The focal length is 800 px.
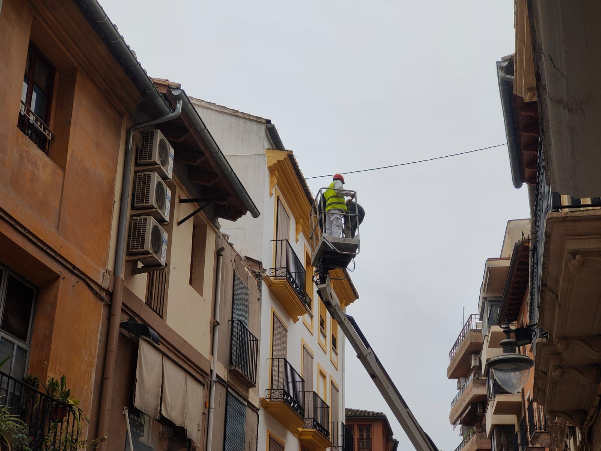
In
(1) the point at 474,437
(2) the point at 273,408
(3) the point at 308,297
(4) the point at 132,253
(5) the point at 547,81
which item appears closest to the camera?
(5) the point at 547,81

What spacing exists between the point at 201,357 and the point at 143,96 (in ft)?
17.5

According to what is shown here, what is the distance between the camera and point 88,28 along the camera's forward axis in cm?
1042

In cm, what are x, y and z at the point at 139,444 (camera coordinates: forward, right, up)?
(1234, -248, -336)

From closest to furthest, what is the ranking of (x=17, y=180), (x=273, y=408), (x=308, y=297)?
(x=17, y=180)
(x=273, y=408)
(x=308, y=297)

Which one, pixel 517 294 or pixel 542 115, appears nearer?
pixel 542 115

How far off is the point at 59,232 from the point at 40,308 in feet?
3.13

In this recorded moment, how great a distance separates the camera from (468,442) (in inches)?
1735

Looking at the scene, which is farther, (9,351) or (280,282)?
(280,282)

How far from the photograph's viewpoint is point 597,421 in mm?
11359

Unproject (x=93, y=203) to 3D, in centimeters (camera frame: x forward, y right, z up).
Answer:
(1098, -283, 30)

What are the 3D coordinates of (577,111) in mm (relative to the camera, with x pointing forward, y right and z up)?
(5250, 1809, 743)

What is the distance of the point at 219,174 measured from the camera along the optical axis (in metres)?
14.9

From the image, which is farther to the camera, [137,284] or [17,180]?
[137,284]

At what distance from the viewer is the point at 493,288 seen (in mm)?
35562

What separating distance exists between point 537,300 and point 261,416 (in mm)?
8310

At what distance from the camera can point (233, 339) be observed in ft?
55.9

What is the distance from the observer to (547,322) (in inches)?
380

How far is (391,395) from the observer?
1455 centimetres

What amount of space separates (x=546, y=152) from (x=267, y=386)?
15061 mm

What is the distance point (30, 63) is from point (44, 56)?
11.5 inches

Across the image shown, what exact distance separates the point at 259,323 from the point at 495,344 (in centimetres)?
1647

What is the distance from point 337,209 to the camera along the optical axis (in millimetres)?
15312
